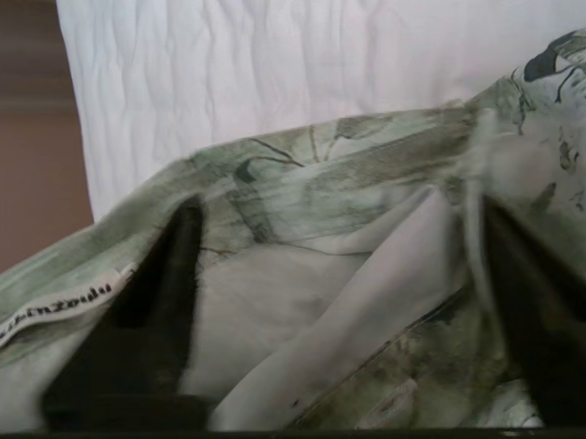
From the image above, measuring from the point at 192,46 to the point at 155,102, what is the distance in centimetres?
10.4

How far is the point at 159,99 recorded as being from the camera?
17.25 inches

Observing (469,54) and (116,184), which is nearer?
(469,54)

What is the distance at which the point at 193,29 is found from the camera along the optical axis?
1.189 feet

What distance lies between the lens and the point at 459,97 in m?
0.189

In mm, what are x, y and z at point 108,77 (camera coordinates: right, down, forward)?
(-252, -194, 532)

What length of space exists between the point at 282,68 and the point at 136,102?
0.277 m

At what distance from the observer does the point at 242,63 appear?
0.318 meters

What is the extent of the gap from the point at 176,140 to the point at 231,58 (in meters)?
0.134

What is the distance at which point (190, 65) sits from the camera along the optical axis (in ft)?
1.238

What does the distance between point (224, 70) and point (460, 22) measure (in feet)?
0.699

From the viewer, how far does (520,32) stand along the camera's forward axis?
0.166 metres

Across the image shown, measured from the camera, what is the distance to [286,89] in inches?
11.10

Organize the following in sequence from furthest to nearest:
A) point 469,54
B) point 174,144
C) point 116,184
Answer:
point 116,184 > point 174,144 > point 469,54

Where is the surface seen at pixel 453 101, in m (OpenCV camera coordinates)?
(0.080, -0.059, 0.190)

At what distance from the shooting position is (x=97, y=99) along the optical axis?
57.5 cm

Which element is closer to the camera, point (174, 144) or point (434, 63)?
point (434, 63)
